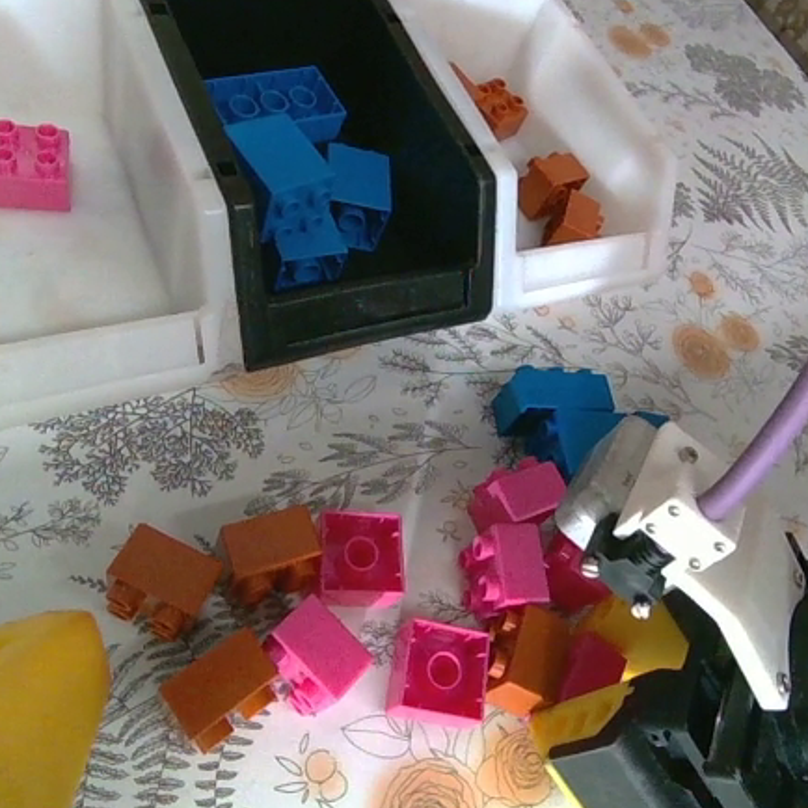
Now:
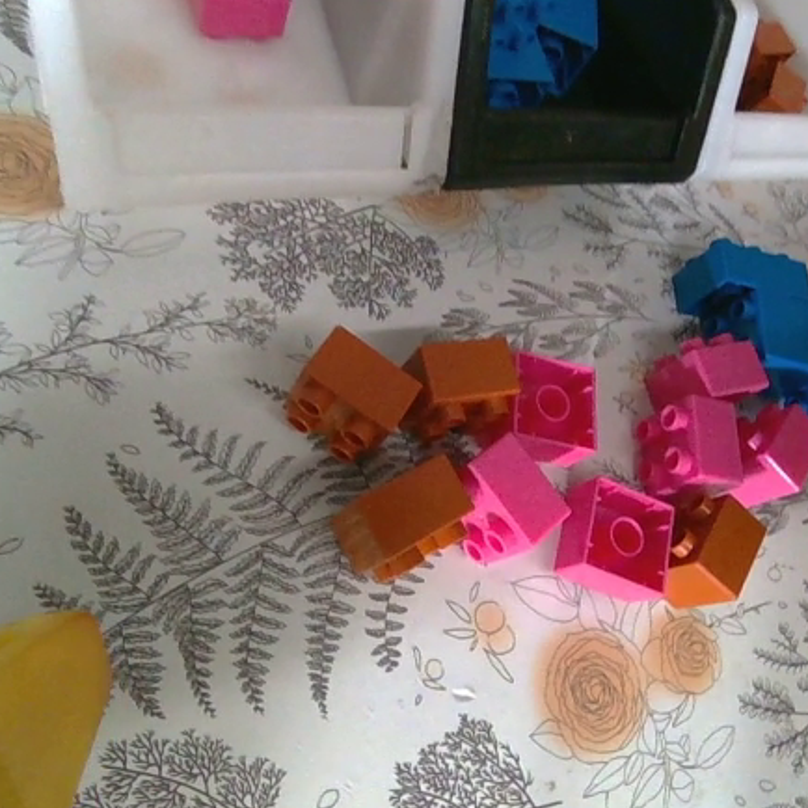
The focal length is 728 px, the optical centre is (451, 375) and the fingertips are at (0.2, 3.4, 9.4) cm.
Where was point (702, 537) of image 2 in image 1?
[510, 655]
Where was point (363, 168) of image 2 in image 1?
[163, 370]
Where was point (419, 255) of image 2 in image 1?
[239, 428]
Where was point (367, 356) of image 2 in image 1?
[168, 548]
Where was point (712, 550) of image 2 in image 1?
[520, 667]
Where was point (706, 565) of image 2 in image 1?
[518, 682]
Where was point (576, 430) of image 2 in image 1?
[385, 576]
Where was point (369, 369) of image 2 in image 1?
[170, 560]
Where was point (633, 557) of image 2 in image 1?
[452, 689]
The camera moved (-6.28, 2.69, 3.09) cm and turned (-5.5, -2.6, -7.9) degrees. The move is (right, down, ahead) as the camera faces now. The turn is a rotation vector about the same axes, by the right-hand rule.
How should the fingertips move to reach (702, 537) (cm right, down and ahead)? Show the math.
In image 1: (510, 655)
Lens distortion: small
With the camera's turn undone = (510, 655) rotated by (5.5, 2.6, 7.9) degrees = (508, 586)
Disparity in x = 508 - 702 = -194 px
Pixels from centre = 508 - 451 = 57 px
Depth = (focal length × move right - pixels from centre × move ahead) / disparity = (728 × (-6.28) - 57 × 3.09) / (-194) = (-4571.84 - 176.13) / (-194) = -4747.97 / (-194) = 24.5 cm
Right of the camera = (x - centre x) × depth / focal length = (702 - 451) × 24.5 / 728 = 8.4 cm
Down from the camera = (y - centre y) × depth / focal length = (537 - 375) × 24.5 / 728 = 5.5 cm
Offset = (right, down, depth) - fingertips = (8.4, 5.5, 24.5) - (0.2, 3.4, 9.4) = (8.2, 2.1, 15.1) cm
If I closed now, would that point be between the fingertips? no
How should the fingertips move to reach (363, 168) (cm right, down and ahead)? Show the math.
In image 1: (163, 370)
Lens distortion: small
With the camera's turn undone = (163, 370) rotated by (5.5, 2.6, 7.9) degrees = (207, 264)
Disparity in x = 207 - 363 = -156 px
Pixels from centre = 207 - 451 = -244 px
Depth = (focal length × move right - pixels from centre × move ahead) / disparity = (728 × (-6.28) - (-244) × 3.09) / (-156) = (-4571.84 - (-753.96)) / (-156) = -3817.88 / (-156) = 24.5 cm
Right of the camera = (x - centre x) × depth / focal length = (363 - 451) × 24.5 / 728 = -3.0 cm
Down from the camera = (y - centre y) × depth / focal length = (168 - 375) × 24.5 / 728 = -7.0 cm
Offset = (right, down, depth) - fingertips = (-3.0, -7.0, 24.5) - (0.2, 3.4, 9.4) = (-3.2, -10.4, 15.1) cm
If I closed now, would that point be between the fingertips? no
